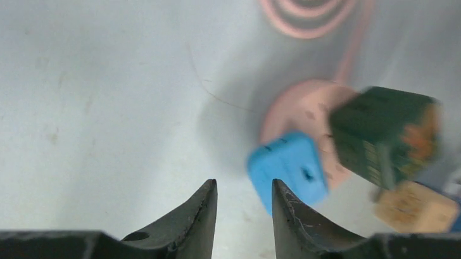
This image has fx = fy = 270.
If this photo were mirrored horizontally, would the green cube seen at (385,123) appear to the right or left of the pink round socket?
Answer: left
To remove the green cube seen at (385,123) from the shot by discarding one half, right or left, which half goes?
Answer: right
